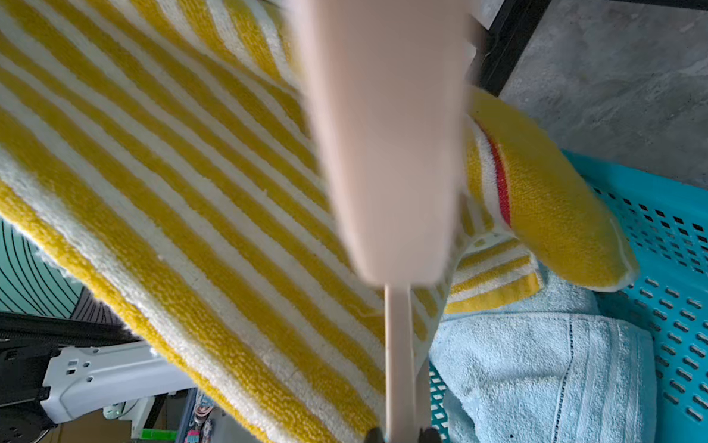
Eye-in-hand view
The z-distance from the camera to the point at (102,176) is 12.9 centimetres.
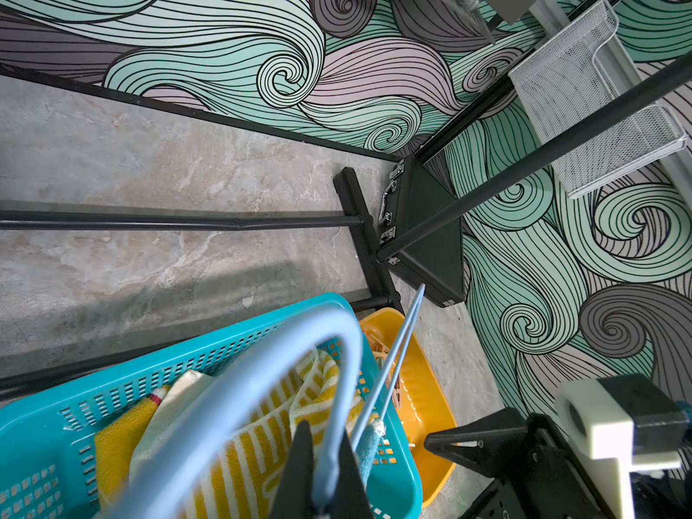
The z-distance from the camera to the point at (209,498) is 23.1 centimetres.
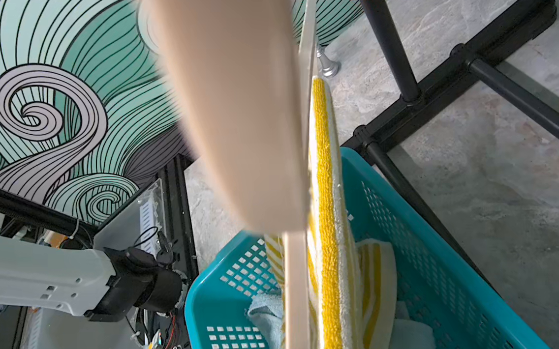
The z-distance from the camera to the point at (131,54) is 59.7 centimetres.
